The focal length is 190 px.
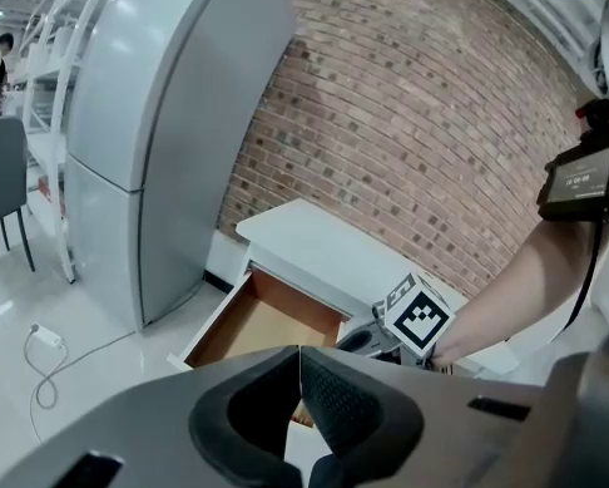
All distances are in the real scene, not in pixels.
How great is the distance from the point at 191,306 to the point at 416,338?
3.580 feet

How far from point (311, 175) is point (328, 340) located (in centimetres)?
71.2

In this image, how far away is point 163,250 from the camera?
25.00 inches

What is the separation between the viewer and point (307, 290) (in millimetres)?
453

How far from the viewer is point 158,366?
0.590 m

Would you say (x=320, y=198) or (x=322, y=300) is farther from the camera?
(x=320, y=198)

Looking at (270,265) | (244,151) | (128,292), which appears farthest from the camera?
(244,151)

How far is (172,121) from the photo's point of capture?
0.400m

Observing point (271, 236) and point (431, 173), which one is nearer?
point (271, 236)

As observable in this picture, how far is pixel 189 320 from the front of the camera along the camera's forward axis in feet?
2.817

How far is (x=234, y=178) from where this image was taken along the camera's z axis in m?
0.940

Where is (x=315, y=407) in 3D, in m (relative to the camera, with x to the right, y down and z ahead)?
(0.006, 0.084, 0.078)

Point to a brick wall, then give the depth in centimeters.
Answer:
(440, 123), 69.0 centimeters

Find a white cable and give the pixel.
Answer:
(43,359)

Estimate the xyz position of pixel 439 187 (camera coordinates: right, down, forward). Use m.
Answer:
(0.641, -0.274, 0.786)

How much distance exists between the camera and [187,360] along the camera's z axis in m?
0.290

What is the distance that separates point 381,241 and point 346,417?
943mm

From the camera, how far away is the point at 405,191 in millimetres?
824

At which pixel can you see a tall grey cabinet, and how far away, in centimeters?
(163,123), 37.8 centimeters

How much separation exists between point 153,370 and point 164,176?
2.532 ft
